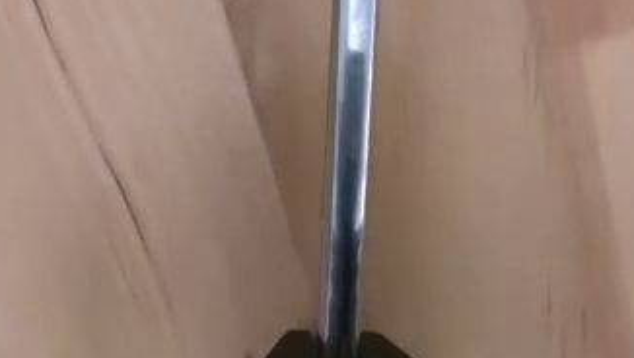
The spot at pixel (405, 234) lies at roughly 109 millimeters from the camera.
Taking depth into account, the spot at pixel (6, 255) and the spot at pixel (240, 205) are 44 millimeters apart.
By my estimate, the spot at pixel (405, 296) is 110 millimeters from the camera.
In camera coordinates, the spot at pixel (522, 209) has a depth of 108 millimeters.
The distance from the camera to the spot at pixel (240, 205) is 110 millimeters.
Looking through the camera, the spot at pixel (70, 88) is about 109 millimeters away.
The range from the camera to the spot at pixel (119, 214) is 110 millimeters.
Measured in 3D, the distance from the spot at pixel (522, 209) to the spot at pixel (119, 214) is 70 millimeters.
